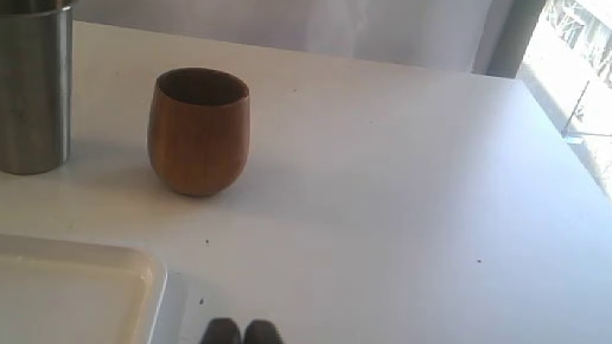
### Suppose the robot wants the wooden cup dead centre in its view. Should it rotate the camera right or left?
left

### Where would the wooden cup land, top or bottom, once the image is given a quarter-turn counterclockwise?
bottom

